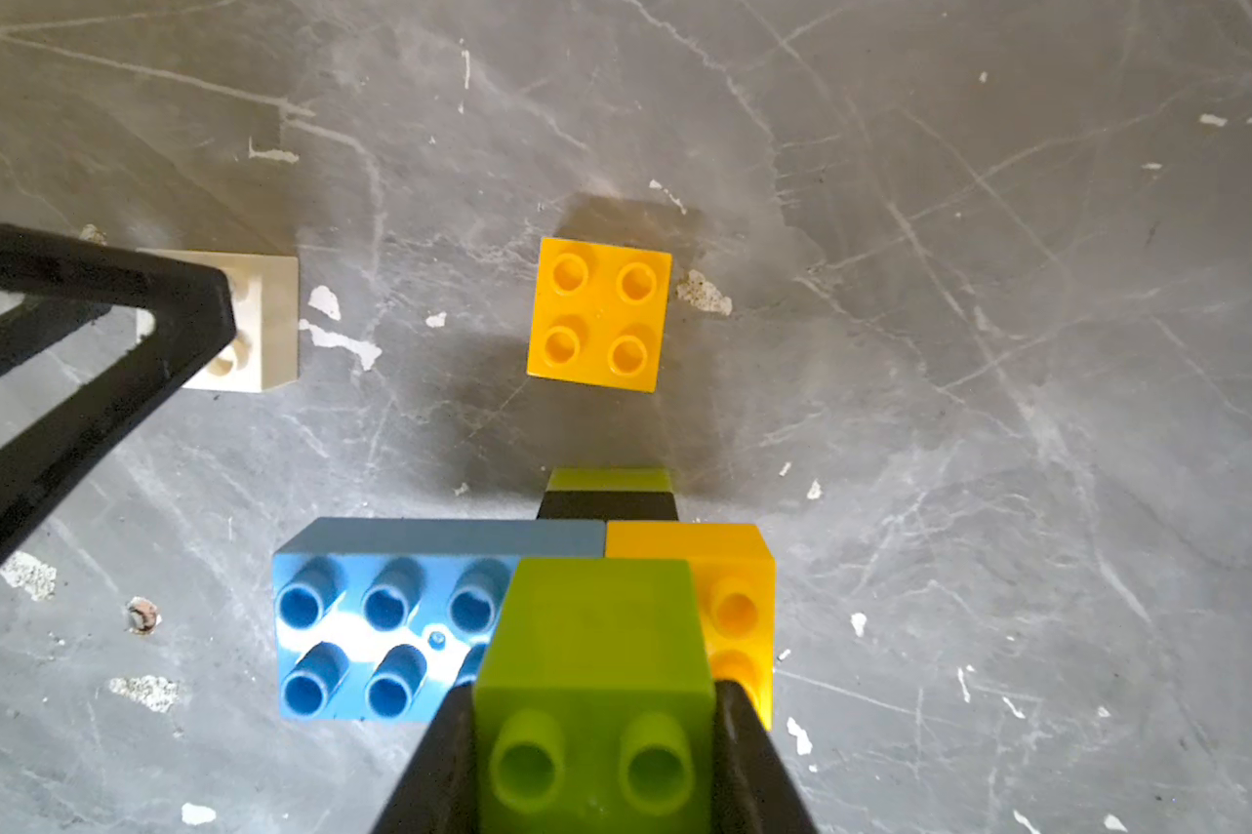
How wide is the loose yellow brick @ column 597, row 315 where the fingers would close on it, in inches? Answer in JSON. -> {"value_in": 1.1}
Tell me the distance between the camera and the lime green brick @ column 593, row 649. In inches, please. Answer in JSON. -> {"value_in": 3.3}
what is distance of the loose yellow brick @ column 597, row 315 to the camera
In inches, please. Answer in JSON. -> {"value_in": 5.5}
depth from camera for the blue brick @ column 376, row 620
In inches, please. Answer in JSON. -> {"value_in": 4.6}
